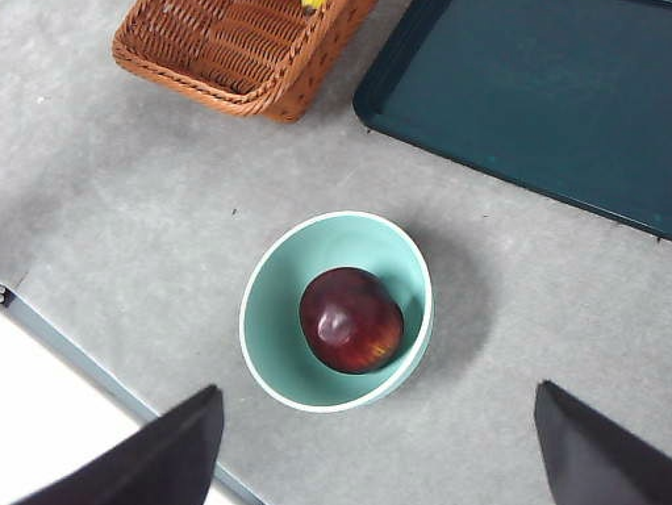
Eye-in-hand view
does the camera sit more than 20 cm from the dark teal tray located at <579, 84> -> yes
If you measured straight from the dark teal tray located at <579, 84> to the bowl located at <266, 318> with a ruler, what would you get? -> 25.7 cm
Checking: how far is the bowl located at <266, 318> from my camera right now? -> 38.4 cm
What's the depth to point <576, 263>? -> 34.6 cm
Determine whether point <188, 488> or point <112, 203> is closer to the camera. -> point <188, 488>
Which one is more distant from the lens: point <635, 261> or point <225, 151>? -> point <225, 151>
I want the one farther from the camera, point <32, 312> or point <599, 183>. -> point <32, 312>
